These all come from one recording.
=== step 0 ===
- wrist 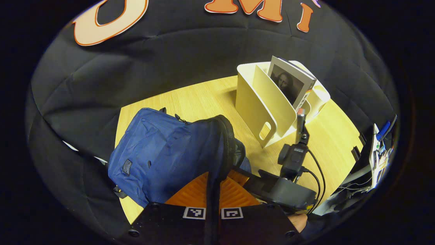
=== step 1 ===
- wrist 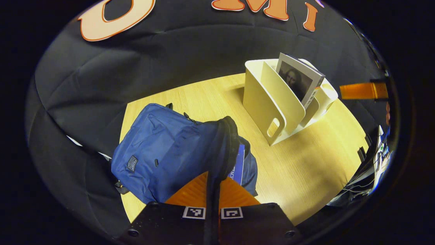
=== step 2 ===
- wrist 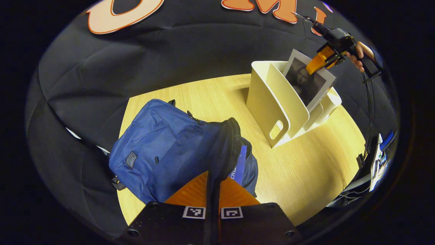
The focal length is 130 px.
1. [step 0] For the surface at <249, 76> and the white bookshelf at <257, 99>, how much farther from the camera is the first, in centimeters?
11.0 cm.
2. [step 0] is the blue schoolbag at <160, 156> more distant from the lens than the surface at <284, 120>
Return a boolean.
False
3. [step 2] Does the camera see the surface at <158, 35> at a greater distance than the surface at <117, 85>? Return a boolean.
False
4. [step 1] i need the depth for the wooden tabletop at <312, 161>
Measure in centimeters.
32.1 cm.
